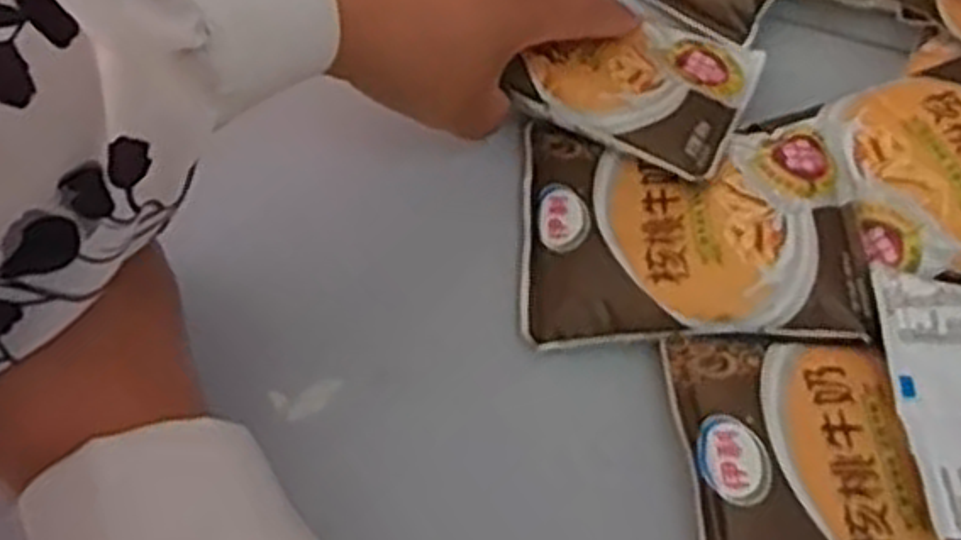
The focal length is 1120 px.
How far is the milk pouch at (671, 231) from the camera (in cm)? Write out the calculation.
Edges: (521, 246), (860, 238)
Real span: about 13.1 cm
Span in pixels = sqrt((860 - 521)^2 + (246 - 238)^2) = 339 px
Depth = focal length * real span / span in pixels = 1120 * 13.1 / 339 = 43.3 cm
